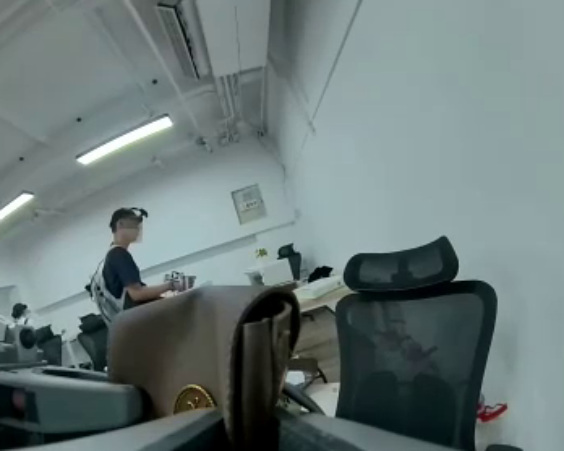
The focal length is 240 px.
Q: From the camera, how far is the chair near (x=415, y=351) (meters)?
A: 0.627 meters
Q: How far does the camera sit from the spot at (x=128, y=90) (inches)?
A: 94.6 inches
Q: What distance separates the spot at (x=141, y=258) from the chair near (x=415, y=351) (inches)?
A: 159.9 inches
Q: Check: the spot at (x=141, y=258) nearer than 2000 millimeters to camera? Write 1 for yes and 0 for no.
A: 0
